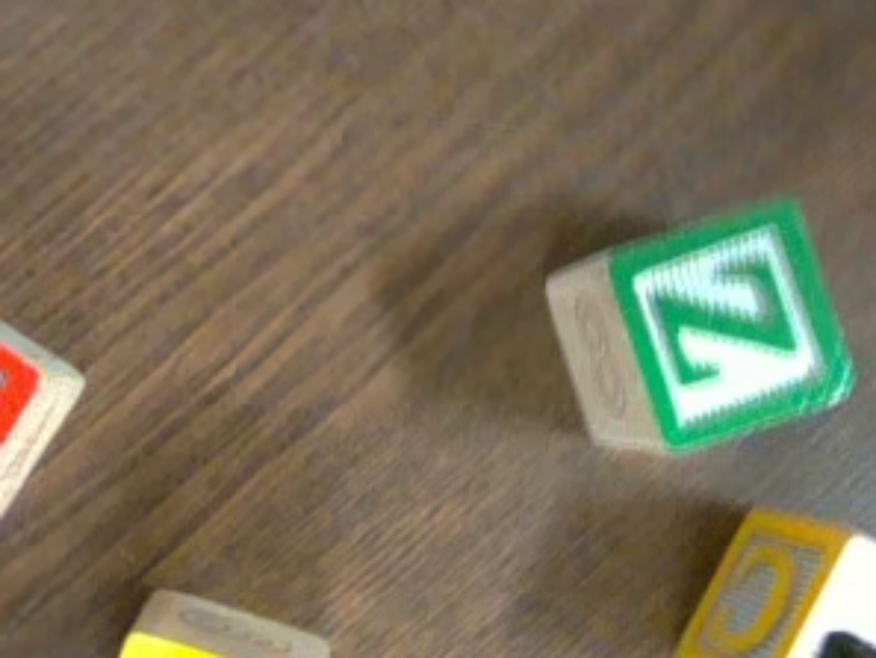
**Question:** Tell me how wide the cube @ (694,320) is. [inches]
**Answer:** About 1.6 in

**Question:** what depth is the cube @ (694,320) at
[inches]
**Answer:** About 5.4 in

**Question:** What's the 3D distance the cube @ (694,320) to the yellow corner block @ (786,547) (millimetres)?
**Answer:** About 43 mm

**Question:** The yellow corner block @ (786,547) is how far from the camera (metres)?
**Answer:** About 0.151 m

